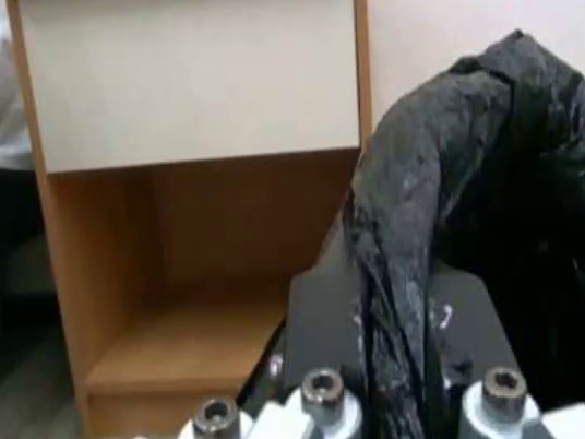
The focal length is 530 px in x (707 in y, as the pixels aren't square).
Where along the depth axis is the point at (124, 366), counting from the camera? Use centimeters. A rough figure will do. 71 centimeters
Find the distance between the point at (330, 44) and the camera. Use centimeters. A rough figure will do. 56 centimeters
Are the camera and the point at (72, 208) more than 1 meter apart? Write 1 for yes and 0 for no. 0
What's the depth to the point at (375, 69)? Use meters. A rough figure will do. 0.87 meters
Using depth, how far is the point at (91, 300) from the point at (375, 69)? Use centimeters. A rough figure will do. 51 centimeters
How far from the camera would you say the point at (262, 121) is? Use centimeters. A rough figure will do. 59 centimeters
